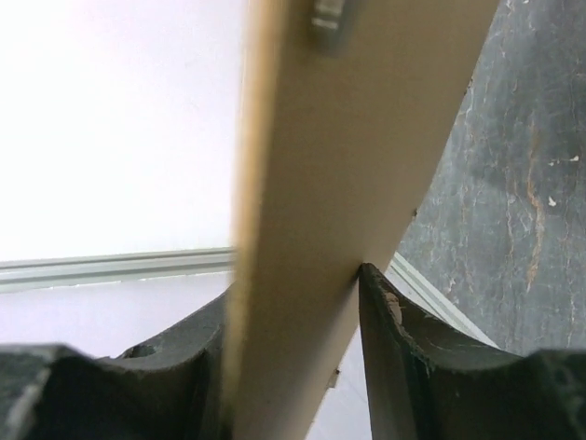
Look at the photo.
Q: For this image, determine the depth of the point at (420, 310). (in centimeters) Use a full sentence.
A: The range from the camera to the point at (420, 310) is 9.6 cm.
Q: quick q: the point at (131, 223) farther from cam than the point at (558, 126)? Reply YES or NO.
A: YES.
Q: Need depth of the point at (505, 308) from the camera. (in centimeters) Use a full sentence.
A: Seen from the camera, the point at (505, 308) lies at a depth of 45.1 cm.
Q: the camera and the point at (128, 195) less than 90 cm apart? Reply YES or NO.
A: YES.
